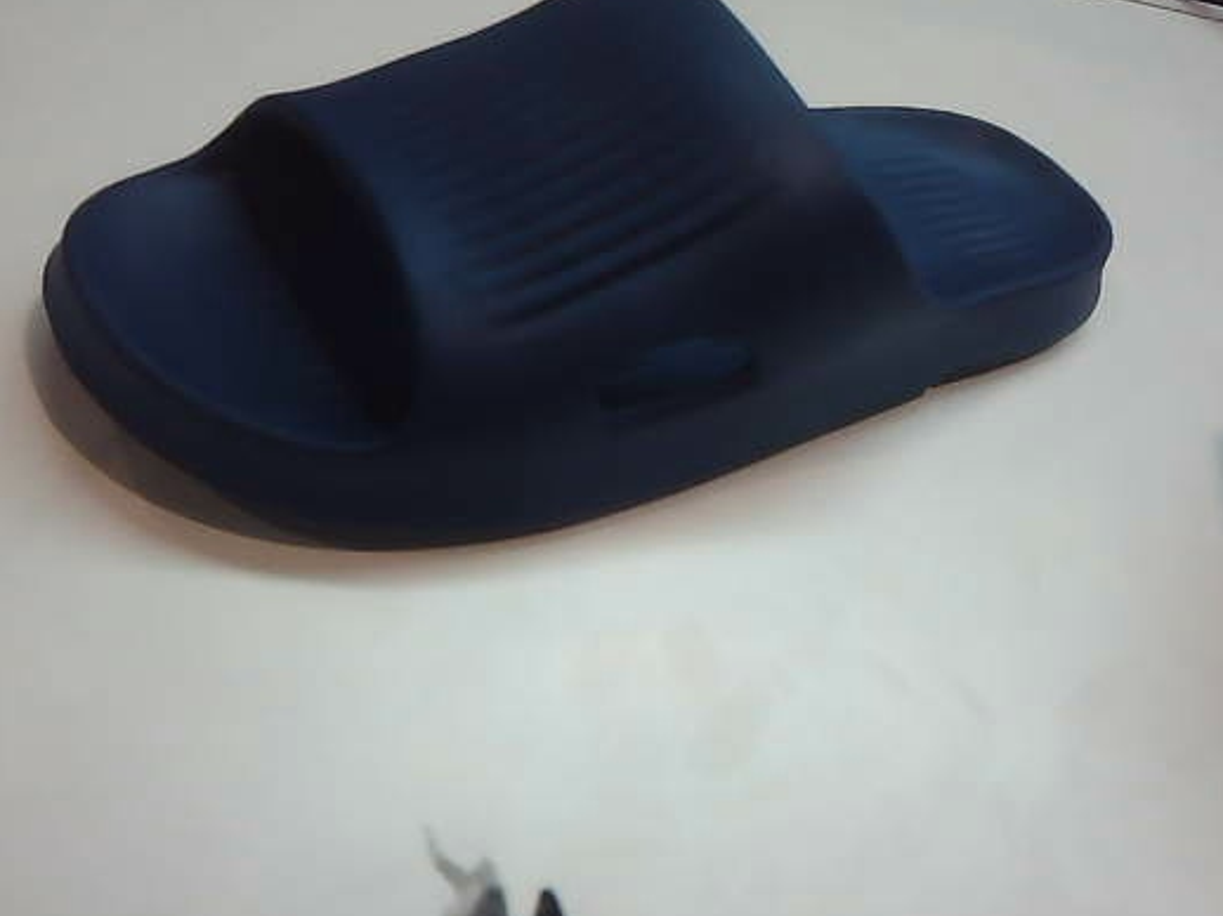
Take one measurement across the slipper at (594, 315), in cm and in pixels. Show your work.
Actual span ≈ 10.6 cm
Edges: (490, 28), (659, 495)
Span in the image = sqrt((659 - 490)^2 + (495 - 28)^2) = 497 px
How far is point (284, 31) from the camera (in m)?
0.33
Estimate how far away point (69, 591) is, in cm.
19.5
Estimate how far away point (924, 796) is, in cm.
20.4
